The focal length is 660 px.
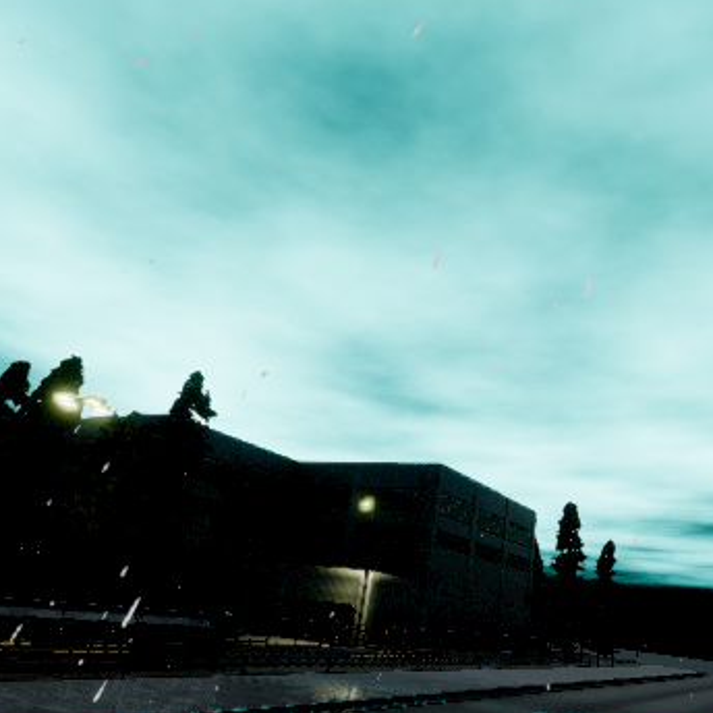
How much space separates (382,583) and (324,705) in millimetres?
30706

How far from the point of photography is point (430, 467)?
5910 cm

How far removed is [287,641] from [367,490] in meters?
17.3

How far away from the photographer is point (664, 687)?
46613mm

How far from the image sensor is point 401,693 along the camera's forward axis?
25.3 meters

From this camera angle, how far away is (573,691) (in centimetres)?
3616

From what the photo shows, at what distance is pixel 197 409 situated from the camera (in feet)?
134

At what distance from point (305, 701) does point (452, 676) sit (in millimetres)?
15714

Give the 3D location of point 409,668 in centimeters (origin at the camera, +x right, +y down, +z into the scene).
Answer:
(320, 1681, 3598)

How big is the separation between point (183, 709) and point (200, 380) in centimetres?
2500

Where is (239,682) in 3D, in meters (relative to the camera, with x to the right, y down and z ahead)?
(-3.70, 11.12, 23.62)

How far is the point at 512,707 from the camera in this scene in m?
26.6

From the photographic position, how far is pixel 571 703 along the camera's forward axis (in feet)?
99.0

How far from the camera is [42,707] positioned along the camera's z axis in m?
16.3

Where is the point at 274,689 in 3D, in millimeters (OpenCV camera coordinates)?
(-2460, 11106, 22984)

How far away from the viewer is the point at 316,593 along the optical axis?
51.9m
